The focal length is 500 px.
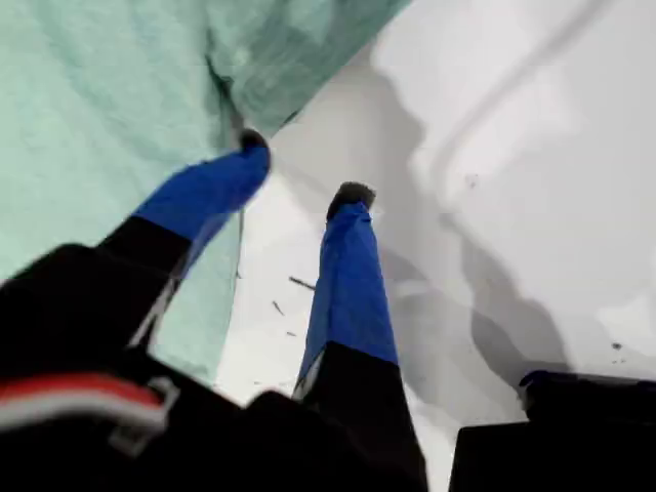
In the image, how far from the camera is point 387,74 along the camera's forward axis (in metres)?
0.212

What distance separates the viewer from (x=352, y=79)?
0.715 feet

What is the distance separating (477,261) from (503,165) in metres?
0.051

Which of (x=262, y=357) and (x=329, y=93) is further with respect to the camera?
(x=262, y=357)

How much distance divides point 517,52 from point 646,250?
103 millimetres

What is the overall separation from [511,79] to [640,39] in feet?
0.141

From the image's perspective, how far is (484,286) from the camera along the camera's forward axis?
9.94 inches

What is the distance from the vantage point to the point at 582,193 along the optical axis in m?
0.214

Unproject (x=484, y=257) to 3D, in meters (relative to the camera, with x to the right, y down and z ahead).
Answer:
(0.077, 0.006, 0.245)

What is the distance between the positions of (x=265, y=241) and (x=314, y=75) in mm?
113

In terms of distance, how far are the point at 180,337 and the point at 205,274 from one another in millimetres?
64

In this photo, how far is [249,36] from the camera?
201 mm

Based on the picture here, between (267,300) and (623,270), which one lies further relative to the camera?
(267,300)

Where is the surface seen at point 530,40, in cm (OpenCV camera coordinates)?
(7.6, -7.6, 18.8)

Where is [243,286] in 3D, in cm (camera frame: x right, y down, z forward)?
(-5.0, 2.5, 30.9)

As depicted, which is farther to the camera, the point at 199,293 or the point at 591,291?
the point at 199,293

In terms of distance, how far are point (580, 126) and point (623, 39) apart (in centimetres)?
3.4

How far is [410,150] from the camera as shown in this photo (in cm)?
22.8

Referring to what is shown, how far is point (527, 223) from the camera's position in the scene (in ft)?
0.753

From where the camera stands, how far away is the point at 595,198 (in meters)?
0.214

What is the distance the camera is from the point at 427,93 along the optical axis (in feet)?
0.693
